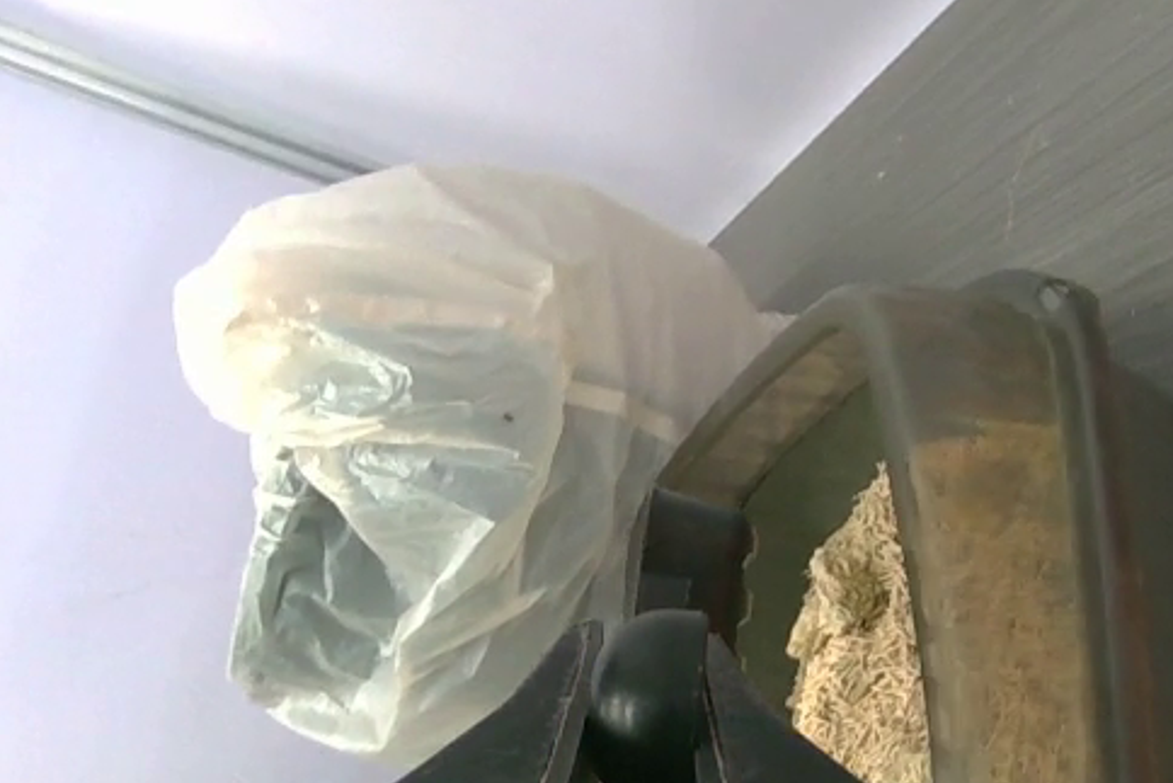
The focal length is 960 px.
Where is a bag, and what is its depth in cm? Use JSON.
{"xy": [466, 357], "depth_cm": 33.6}
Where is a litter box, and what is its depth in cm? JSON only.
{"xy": [1033, 459], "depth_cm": 24.8}
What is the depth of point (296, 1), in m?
0.707
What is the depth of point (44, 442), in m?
0.820
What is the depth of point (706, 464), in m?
0.402
